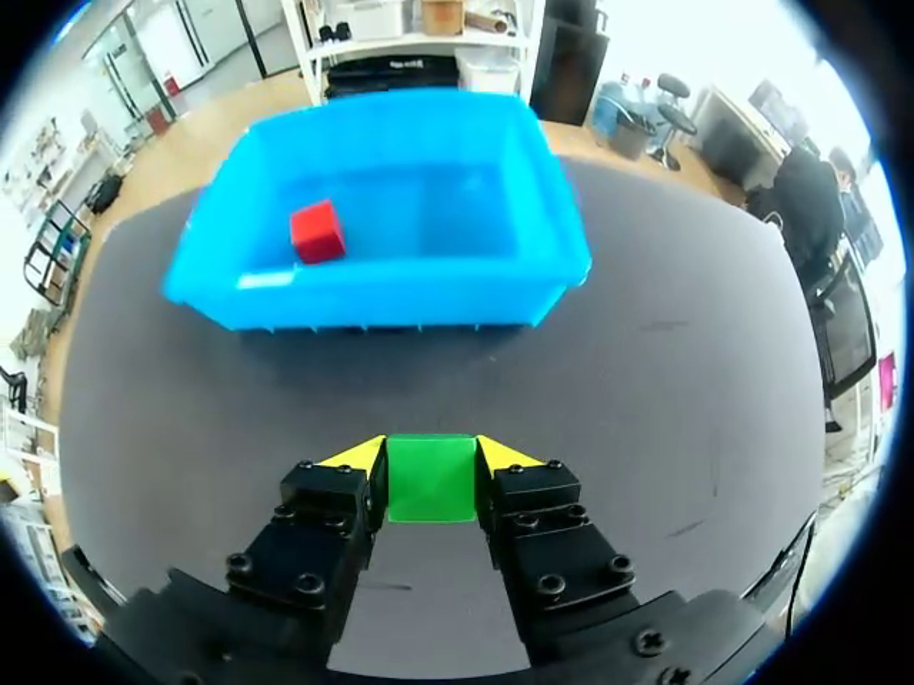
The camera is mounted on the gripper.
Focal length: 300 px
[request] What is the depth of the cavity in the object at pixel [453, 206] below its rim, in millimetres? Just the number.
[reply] 70
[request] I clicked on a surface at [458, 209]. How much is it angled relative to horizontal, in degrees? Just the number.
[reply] 1
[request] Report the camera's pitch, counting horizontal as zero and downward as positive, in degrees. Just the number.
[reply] 72
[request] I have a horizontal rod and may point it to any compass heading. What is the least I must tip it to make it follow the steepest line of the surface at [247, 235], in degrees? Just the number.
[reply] 87
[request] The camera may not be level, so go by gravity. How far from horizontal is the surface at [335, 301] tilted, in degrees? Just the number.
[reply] 84
